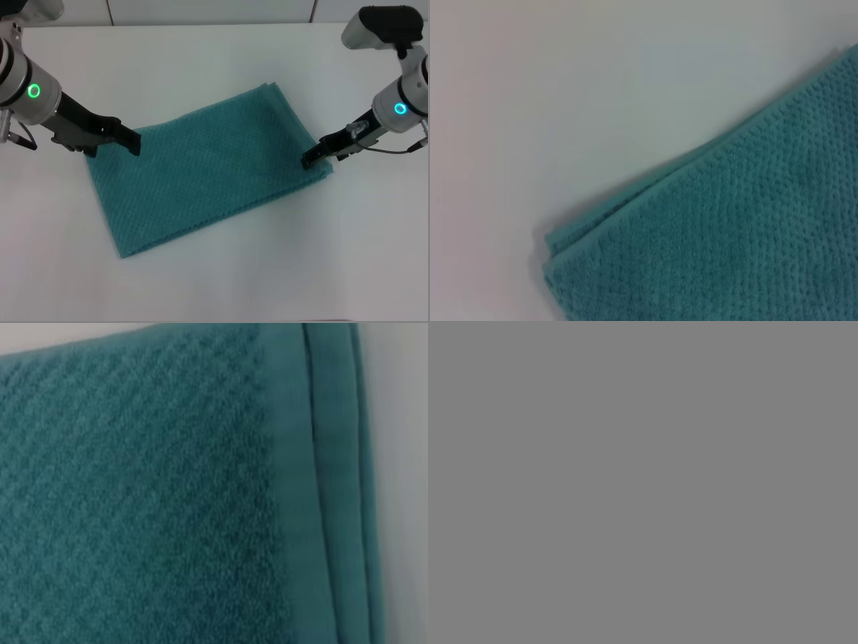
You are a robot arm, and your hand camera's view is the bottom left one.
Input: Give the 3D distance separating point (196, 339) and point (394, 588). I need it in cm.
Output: 10.7cm
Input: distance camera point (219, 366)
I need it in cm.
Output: 23.6cm
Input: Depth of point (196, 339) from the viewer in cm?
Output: 23.9cm
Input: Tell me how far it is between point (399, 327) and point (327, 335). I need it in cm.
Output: 2.3cm
